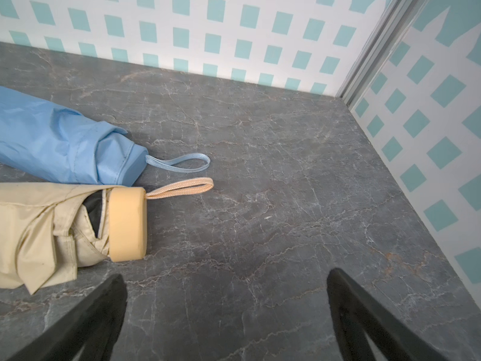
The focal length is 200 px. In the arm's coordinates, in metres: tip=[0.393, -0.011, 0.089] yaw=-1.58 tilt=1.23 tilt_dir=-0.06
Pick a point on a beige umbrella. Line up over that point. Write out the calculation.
Beige umbrella: pixel (17, 233)
Spot straight below the gripper: (208, 322)
Error right in the image ≈ -0.136 m
Error up in the image ≈ 0.038 m
Image right, in the arm's axes = (cos(yaw), sin(yaw)) = (cos(-1.58), sin(-1.58)) = (-0.009, -1.000)
Image up, in the arm's axes = (-sin(yaw), cos(yaw)) = (1.000, -0.009)
Move = error right × image right + error up × image up = -0.136 × (-0.009, -1.000) + 0.038 × (1.000, -0.009) = (0.039, 0.136) m
Target = tip + move = (0.393, -0.011) + (0.039, 0.136) = (0.432, 0.125) m
Distance to move = √(0.039² + 0.136²) = 0.141 m
Lined up already (within 0.02 m)? 0.141 ≥ 0.02, so no
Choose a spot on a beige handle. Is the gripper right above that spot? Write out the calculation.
Beige handle: pixel (194, 186)
Spot straight below the gripper: (208, 322)
Error right in the image ≈ -0.022 m
Error up in the image ≈ 0.099 m
Image right, in the arm's axes = (cos(yaw), sin(yaw)) = (cos(-1.58), sin(-1.58)) = (-0.009, -1.000)
Image up, in the arm's axes = (-sin(yaw), cos(yaw)) = (1.000, -0.009)
Move = error right × image right + error up × image up = -0.022 × (-0.009, -1.000) + 0.099 × (1.000, -0.009) = (0.099, 0.021) m
Target = tip + move = (0.393, -0.011) + (0.099, 0.021) = (0.492, 0.010) m
Distance to move = √(0.099² + 0.021²) = 0.101 m
Lined up (within 0.02 m)? 0.101 ≥ 0.02, so no
